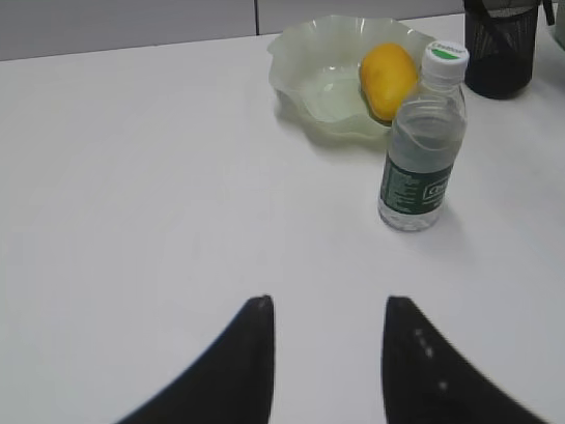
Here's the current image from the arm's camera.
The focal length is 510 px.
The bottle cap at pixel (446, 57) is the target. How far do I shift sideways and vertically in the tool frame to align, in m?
0.086 m right, 0.039 m up.
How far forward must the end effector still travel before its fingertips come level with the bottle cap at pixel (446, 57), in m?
0.268 m.
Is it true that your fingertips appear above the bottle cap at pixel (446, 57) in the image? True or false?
False.
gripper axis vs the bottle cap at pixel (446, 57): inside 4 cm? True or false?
False.
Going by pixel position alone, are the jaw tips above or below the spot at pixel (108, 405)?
Above.
